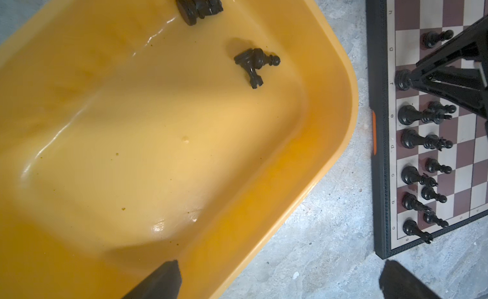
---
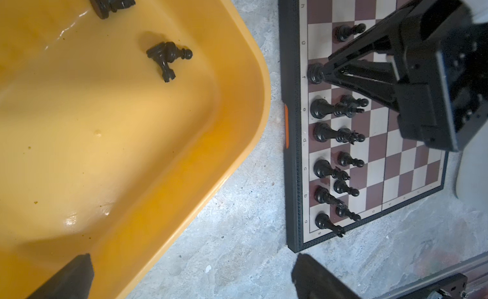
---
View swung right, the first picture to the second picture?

Yes.

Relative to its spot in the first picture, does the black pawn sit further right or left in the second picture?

Left.

